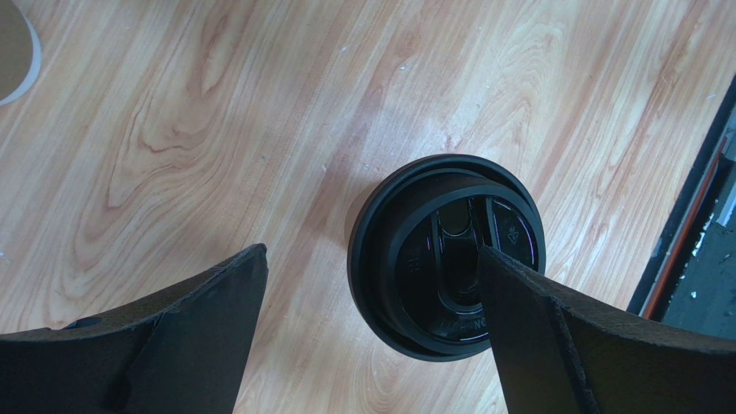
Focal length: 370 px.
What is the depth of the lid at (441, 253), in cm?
15.7
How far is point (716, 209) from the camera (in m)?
0.322
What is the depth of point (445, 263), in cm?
14.8
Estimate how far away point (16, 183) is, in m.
0.200
